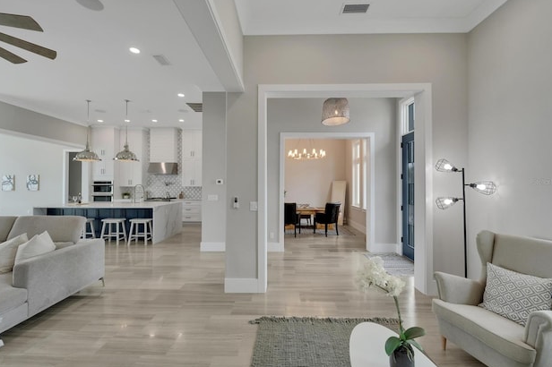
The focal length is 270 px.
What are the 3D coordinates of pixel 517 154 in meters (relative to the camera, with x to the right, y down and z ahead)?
(2.42, -0.29, 2.71)

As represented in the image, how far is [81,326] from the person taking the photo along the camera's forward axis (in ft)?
8.91

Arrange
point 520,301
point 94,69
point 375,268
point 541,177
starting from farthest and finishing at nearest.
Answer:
point 94,69 → point 541,177 → point 520,301 → point 375,268

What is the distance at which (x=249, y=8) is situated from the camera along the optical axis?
3238 millimetres

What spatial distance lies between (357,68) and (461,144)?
163cm

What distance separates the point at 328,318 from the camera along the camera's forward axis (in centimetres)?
281

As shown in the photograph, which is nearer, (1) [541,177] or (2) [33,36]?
(1) [541,177]

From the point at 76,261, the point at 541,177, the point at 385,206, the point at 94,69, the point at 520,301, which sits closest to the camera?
the point at 520,301

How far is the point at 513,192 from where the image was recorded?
9.07 ft

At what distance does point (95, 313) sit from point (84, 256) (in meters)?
0.72

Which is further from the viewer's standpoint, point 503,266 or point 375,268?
point 503,266

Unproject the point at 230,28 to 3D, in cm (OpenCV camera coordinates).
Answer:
(-45, -154, 269)

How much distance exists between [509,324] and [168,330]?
2814mm

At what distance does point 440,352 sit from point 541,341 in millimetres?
840

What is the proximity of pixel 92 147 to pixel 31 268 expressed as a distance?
7488 mm

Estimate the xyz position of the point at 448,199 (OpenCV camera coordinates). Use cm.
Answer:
(204, 18, 320)

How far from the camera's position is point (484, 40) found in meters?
3.18

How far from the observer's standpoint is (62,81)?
519 cm

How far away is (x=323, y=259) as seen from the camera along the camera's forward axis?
508 centimetres

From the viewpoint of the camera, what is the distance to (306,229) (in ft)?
27.6

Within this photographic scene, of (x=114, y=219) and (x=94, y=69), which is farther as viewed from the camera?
(x=114, y=219)

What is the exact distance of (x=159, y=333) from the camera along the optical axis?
8.47ft

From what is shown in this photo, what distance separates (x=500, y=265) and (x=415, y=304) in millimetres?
1100
